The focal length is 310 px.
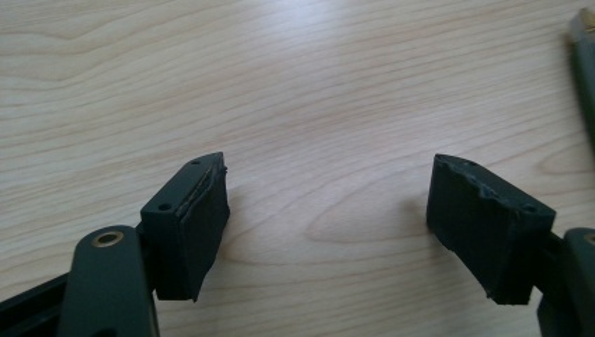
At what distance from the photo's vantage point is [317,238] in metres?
0.104

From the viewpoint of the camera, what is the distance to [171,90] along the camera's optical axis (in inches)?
5.09

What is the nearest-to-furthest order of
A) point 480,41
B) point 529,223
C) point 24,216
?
point 529,223 < point 24,216 < point 480,41

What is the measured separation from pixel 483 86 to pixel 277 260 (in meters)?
0.111

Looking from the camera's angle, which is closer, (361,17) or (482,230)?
(482,230)

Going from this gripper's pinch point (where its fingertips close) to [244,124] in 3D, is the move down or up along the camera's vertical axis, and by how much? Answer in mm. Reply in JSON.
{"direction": "up", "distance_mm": 25}

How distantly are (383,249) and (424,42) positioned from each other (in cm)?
9.6

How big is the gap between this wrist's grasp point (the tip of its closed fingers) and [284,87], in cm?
4.7

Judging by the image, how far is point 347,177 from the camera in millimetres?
112

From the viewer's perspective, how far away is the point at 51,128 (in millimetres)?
123

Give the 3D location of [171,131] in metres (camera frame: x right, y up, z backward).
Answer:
(-0.050, 0.015, -0.121)

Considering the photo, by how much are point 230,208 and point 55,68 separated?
0.351 ft

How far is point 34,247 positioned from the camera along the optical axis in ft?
0.340

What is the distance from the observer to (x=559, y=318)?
2.14 inches

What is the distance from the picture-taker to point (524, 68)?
0.132 metres

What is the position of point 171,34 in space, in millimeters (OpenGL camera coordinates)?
(-59, 63, -142)

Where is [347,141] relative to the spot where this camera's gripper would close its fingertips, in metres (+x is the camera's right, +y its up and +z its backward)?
(0.010, 0.018, -0.005)

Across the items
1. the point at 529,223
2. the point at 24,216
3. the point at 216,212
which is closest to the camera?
the point at 529,223

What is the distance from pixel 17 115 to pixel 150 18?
0.071m

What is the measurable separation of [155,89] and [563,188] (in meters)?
0.164

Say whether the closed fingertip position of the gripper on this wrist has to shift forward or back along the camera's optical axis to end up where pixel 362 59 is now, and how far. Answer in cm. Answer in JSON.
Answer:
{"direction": "forward", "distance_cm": 2.1}

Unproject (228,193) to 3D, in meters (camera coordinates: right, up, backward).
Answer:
(-0.025, -0.009, -0.110)

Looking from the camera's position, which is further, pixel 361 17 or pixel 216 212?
pixel 361 17

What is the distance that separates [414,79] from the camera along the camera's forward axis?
0.130 meters

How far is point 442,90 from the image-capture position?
0.418ft

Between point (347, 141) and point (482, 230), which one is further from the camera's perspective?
point (347, 141)

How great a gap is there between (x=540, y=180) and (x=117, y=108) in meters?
0.167
